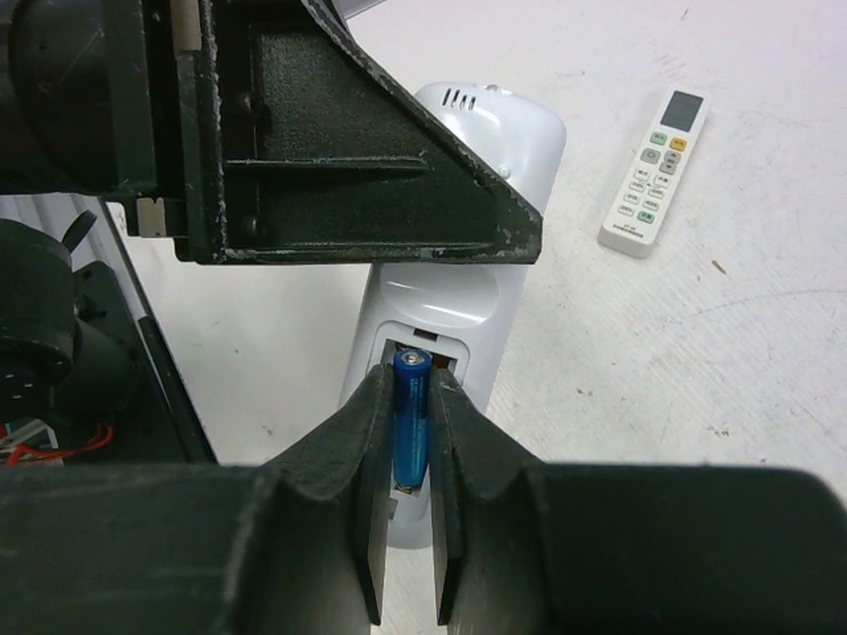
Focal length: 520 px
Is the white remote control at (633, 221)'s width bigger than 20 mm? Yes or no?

yes

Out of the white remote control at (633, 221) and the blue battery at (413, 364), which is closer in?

the blue battery

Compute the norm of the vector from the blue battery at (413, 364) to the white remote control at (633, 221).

26.3 cm

